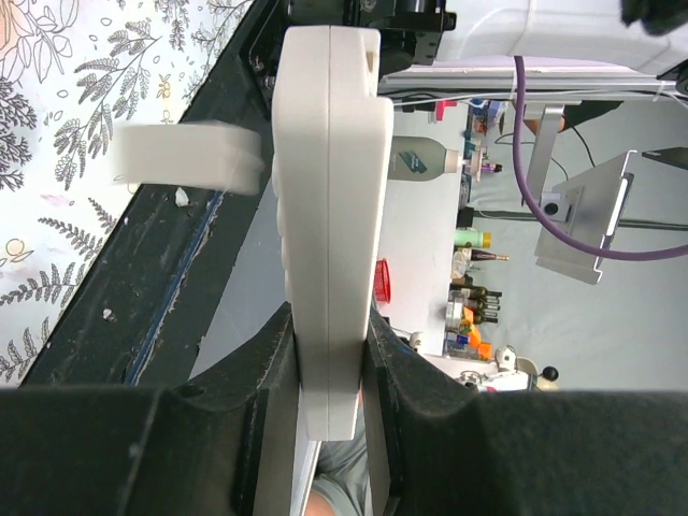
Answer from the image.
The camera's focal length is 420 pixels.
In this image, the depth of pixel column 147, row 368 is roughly 0.8 feet.
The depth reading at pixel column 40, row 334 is 0.6 feet.
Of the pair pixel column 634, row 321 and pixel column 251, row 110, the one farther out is pixel column 634, row 321.
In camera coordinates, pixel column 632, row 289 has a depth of 8.1 feet.
